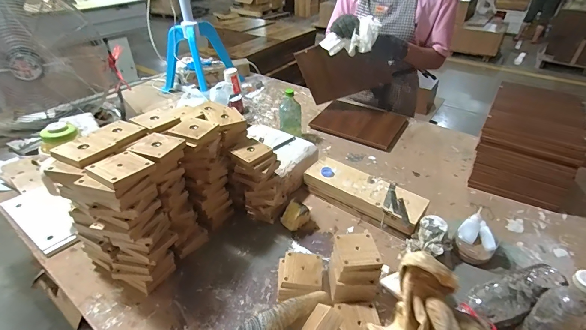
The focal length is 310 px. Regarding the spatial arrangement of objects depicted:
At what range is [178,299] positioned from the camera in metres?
0.650

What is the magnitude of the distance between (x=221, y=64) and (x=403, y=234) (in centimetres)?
127.6

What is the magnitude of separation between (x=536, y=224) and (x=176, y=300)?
948mm

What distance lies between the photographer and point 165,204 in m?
0.653

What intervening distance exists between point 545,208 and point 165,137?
3.441 feet

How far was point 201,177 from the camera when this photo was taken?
2.420 feet

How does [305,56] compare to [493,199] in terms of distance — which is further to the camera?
[305,56]

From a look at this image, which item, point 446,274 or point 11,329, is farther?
point 11,329

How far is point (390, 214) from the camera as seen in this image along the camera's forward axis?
2.616ft

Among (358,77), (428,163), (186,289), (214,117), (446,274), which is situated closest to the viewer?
(446,274)

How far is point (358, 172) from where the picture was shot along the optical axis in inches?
36.16

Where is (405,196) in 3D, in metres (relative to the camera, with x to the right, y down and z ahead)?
(0.305, 0.087, 0.840)

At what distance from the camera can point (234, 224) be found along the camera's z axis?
2.787ft

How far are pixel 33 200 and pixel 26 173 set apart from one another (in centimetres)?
12.6

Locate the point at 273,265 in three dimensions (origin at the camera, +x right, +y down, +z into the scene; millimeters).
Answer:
(-48, 243, 744)

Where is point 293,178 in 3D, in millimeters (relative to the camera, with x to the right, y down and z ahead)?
(1, 40, 925)

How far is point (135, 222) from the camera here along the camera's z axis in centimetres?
57.2

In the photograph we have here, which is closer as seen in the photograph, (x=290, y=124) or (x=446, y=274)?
(x=446, y=274)

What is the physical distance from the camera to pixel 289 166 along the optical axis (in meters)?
0.901

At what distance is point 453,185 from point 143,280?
894mm

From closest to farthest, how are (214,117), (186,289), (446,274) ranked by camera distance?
(446,274) < (186,289) < (214,117)

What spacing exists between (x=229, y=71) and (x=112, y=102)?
0.540 meters

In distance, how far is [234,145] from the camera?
0.792 metres
